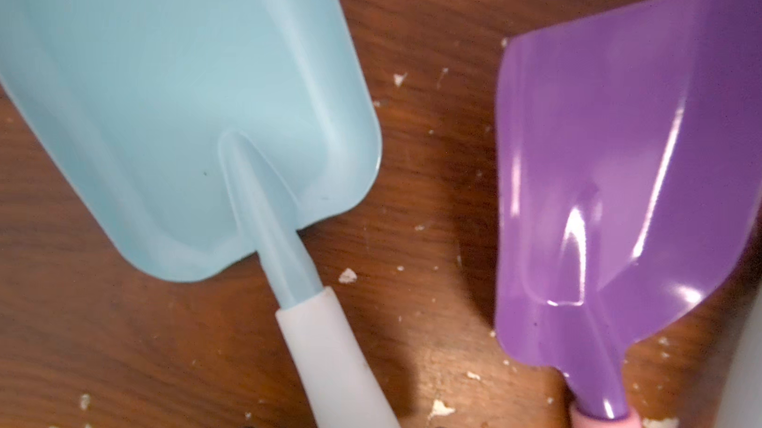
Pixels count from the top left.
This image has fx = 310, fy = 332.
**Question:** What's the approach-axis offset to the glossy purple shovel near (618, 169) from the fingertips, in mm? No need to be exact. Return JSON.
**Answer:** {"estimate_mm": 24}

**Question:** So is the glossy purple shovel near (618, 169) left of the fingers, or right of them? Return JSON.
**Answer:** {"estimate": "right"}

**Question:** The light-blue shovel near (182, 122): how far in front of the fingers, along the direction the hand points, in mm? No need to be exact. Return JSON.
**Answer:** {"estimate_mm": 29}

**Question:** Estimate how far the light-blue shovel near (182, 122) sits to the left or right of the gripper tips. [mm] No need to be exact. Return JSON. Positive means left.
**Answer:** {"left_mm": 43}

